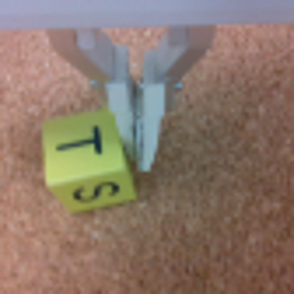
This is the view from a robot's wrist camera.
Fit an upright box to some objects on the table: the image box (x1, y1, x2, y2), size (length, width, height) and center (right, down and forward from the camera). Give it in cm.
1. yellow letter cube: [42, 108, 136, 214]; [3.6, 3.4, 3.7]; [-2.7, 0.8, 17.9] cm

